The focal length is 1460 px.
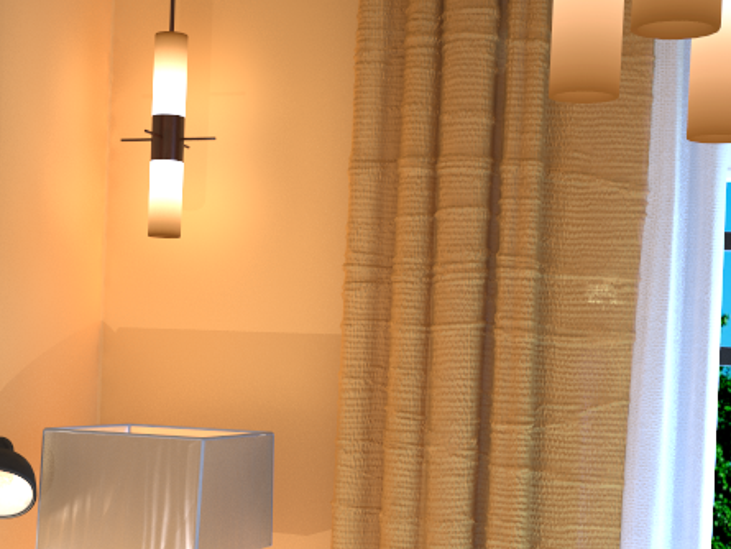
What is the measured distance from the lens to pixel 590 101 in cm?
190

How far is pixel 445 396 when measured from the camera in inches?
142

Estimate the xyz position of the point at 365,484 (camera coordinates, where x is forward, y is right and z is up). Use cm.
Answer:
(371, 0, -54)

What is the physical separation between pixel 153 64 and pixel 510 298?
1.27m

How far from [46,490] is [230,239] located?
38.3 inches

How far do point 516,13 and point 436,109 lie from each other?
30 cm

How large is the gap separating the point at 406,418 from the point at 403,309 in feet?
0.89

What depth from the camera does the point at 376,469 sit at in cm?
372

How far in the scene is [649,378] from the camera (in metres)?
3.52

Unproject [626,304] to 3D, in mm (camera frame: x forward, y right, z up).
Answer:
(3563, 627, -76)

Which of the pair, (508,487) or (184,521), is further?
(508,487)

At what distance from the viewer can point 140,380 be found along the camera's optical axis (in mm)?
4088

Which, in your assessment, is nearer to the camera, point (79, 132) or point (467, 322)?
point (467, 322)

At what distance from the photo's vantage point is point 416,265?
3656 millimetres

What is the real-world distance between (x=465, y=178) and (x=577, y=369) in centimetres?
54

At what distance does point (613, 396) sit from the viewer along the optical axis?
3.55m

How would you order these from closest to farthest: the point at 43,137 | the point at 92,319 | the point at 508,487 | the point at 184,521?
1. the point at 184,521
2. the point at 508,487
3. the point at 43,137
4. the point at 92,319

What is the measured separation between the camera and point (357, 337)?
371cm

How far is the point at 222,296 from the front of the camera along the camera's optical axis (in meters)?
4.03

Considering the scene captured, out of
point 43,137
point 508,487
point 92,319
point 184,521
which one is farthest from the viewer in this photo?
point 92,319

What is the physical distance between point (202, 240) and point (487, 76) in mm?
936

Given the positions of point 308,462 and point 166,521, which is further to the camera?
point 308,462

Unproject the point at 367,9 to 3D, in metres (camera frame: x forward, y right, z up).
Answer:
(3.76, 0.00, 0.66)
